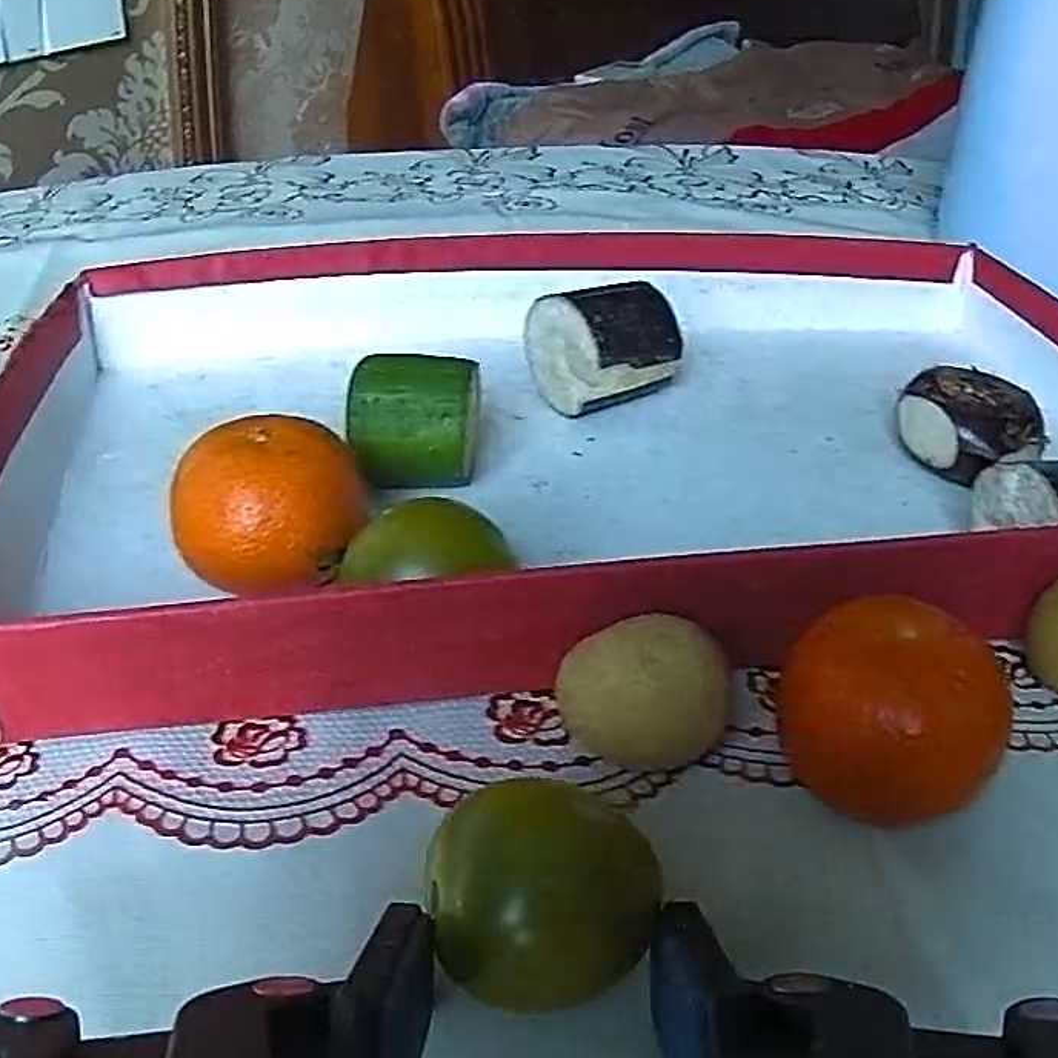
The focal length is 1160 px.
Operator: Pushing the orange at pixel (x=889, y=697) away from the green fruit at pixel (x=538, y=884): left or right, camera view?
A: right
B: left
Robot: A
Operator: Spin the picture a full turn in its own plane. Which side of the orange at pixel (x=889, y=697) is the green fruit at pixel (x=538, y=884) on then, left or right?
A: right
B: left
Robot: B
